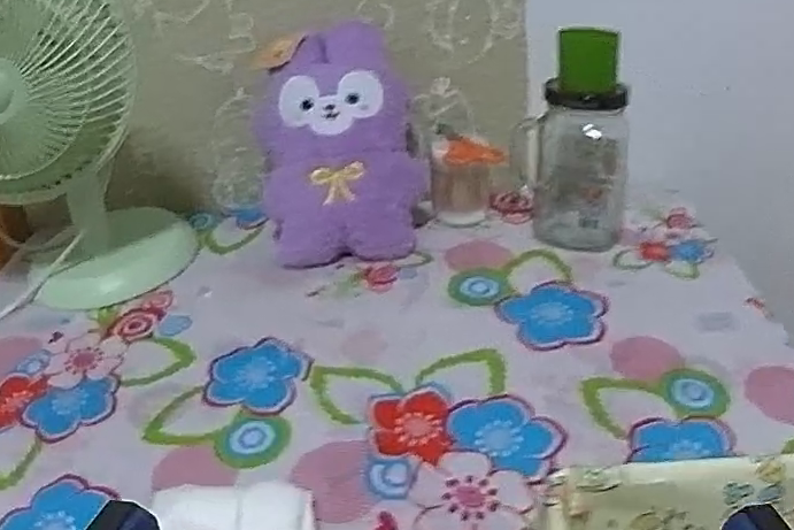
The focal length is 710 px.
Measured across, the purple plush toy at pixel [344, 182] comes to 4.8 inches.
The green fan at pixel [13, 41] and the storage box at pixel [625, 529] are 18.8 inches apart.
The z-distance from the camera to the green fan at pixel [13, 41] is 15.8 inches.
